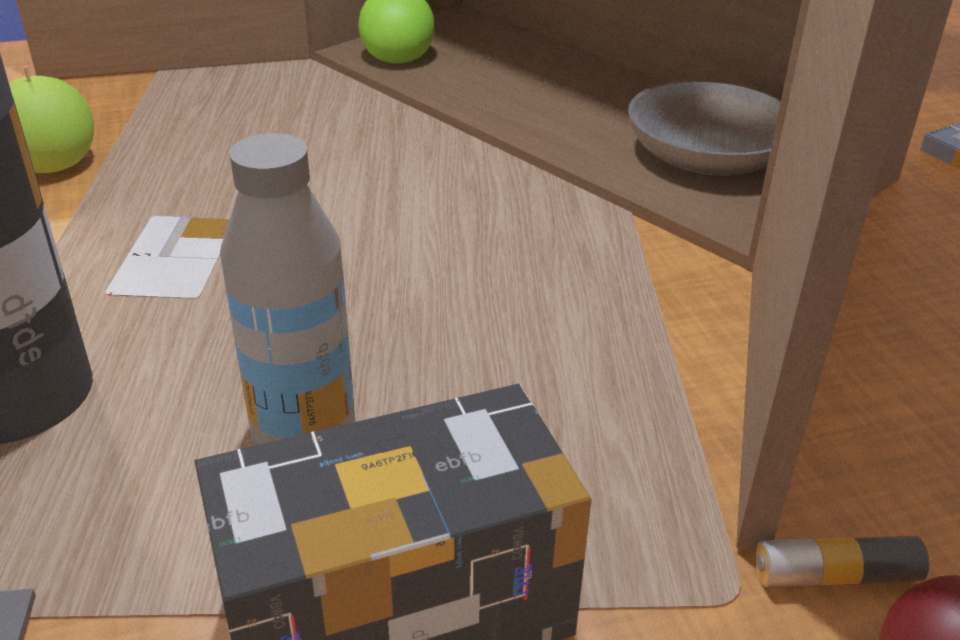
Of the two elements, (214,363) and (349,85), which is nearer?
(214,363)

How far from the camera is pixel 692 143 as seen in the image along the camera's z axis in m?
0.695

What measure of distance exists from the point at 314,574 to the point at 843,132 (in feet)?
0.698

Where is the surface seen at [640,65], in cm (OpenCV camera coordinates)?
(13.0, -20.7, 80.5)

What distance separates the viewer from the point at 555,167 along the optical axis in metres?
0.675

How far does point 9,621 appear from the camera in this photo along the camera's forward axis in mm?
379

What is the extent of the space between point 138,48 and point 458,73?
10.19 inches

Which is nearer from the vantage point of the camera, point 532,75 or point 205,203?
point 205,203

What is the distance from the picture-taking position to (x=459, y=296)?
0.563 m

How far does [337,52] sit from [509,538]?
594 mm

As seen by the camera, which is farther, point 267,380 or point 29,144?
point 29,144

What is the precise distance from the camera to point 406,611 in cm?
33.6

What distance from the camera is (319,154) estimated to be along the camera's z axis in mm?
700

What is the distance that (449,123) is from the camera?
29.10 inches

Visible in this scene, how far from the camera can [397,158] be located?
696 millimetres

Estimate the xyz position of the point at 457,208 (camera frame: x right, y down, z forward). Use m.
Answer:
(-0.015, -0.072, 0.642)
